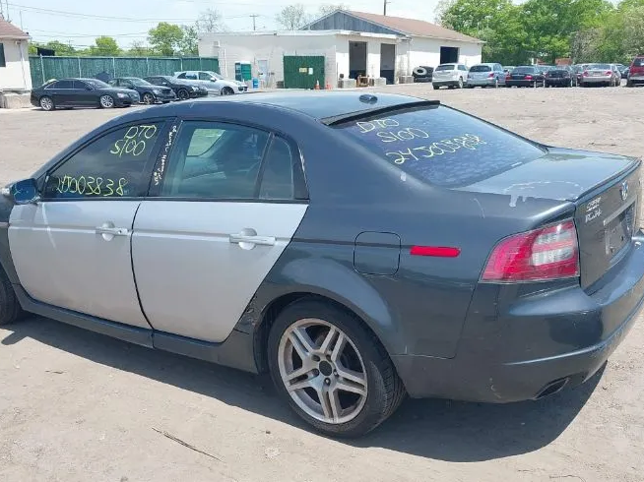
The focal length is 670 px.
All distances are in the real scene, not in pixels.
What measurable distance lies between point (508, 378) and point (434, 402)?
94 cm

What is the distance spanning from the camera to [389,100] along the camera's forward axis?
13.5ft

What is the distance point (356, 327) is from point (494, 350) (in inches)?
25.7

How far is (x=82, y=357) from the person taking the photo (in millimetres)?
4626

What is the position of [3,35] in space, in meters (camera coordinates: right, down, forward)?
(-16.72, -10.77, 35.85)

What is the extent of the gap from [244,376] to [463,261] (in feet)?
6.34

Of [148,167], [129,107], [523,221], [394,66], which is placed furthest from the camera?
[394,66]

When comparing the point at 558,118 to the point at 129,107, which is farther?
the point at 129,107

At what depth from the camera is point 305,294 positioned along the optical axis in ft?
11.0

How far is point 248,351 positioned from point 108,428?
879mm

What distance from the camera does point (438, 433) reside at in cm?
347

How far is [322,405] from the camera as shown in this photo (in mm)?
3463

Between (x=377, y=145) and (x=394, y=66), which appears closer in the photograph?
(x=377, y=145)

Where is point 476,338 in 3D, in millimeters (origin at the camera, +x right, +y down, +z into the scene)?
(669, 425, 2898)

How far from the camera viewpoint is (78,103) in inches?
1220

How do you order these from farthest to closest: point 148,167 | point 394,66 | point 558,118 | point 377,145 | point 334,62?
point 394,66 > point 334,62 > point 558,118 > point 148,167 > point 377,145

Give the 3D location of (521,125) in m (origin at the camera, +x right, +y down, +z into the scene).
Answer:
(4.93, -2.86, 16.58)

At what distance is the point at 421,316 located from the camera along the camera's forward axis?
117 inches

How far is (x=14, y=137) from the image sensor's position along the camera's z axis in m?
18.7

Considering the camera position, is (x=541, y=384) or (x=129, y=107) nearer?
(x=541, y=384)

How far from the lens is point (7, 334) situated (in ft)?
16.6

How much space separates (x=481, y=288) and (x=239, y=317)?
4.49 ft

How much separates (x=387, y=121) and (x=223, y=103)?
37.5 inches
